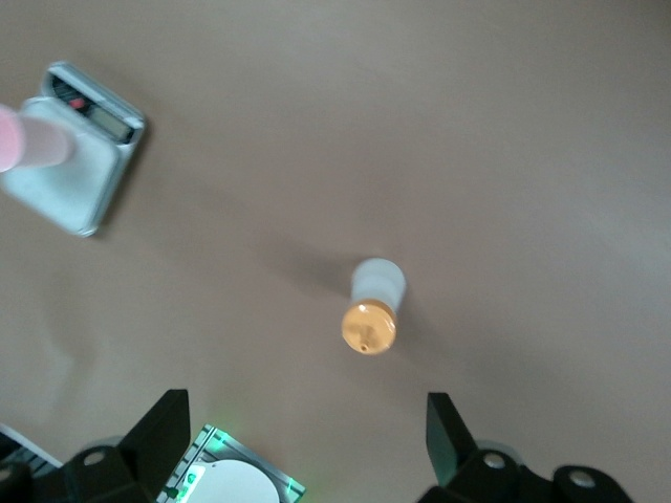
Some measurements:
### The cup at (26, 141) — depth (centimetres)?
That's 46.4cm.

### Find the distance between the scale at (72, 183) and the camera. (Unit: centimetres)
The scale at (72, 183) sits about 55.2cm away.

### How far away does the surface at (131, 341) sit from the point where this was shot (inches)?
Roughly 25.2in from the viewpoint.

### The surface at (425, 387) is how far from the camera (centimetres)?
The depth is 57.7cm.

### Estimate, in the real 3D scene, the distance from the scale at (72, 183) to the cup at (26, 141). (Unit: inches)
About 3.7in apart.

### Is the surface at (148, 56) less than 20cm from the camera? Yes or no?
no

